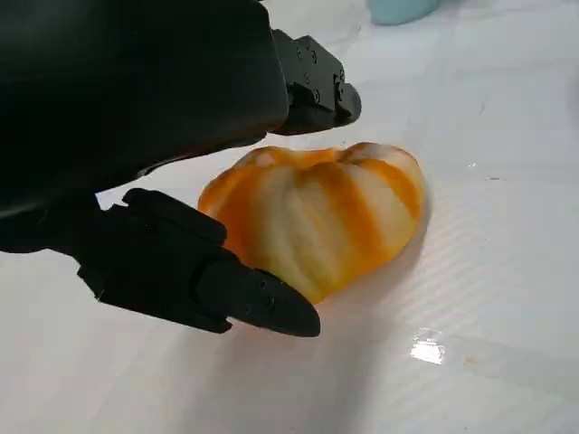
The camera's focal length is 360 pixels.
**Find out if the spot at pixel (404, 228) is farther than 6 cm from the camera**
Yes.

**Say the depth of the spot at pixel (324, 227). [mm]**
138 mm.

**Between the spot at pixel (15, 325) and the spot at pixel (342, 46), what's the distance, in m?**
0.343 m.

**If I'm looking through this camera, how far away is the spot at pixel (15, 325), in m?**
0.217 m.

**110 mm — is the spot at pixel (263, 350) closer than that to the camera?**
No.

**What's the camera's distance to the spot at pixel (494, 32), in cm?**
26.4 cm.

